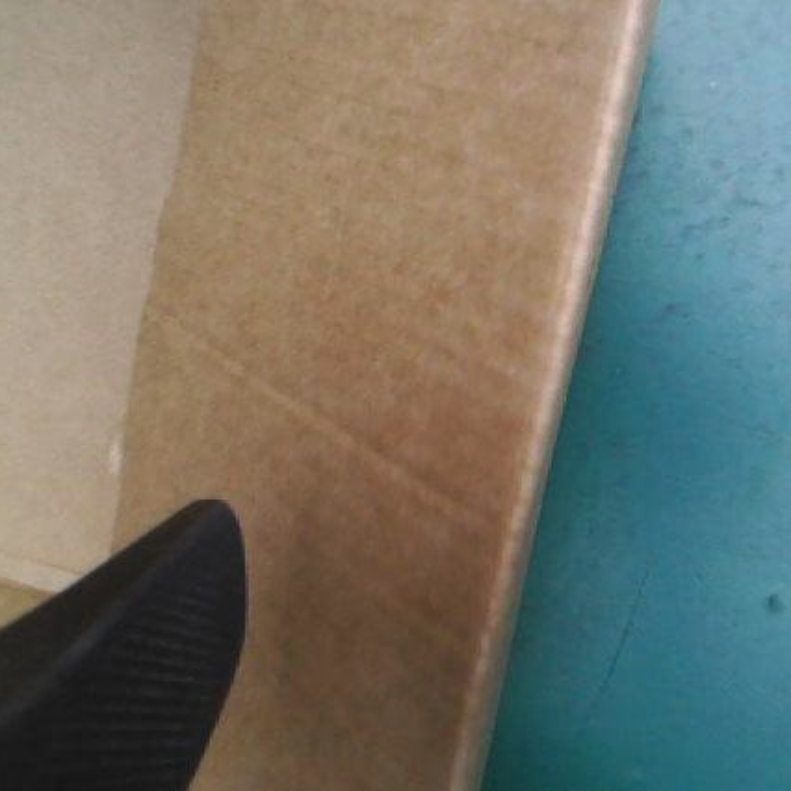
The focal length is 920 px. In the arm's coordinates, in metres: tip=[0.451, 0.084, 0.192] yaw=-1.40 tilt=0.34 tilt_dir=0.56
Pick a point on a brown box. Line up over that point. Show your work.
Brown box: pixel (409, 110)
Spot straight below the gripper: (535, 569)
Offset right in the image ~ -0.021 m
Offset up in the image ~ 0.062 m
Image right, in the arm's axes = (cos(yaw), sin(yaw)) = (cos(-1.40), sin(-1.40)) = (0.170, -0.985)
Image up, in the arm's axes = (-sin(yaw), cos(yaw)) = (0.985, 0.170)
Move = offset right * image right + offset up * image up = -0.021 * (0.170, -0.985) + 0.062 * (0.985, 0.170) = (0.057, 0.031) m
Goal = tip + move = (0.451, 0.084) + (0.057, 0.031) = (0.508, 0.115) m
Distance to move = sqrt(0.057**2 + 0.031**2) = 0.065 m
Lined up already (within 0.02 m)? 0.065 >= 0.02, so no
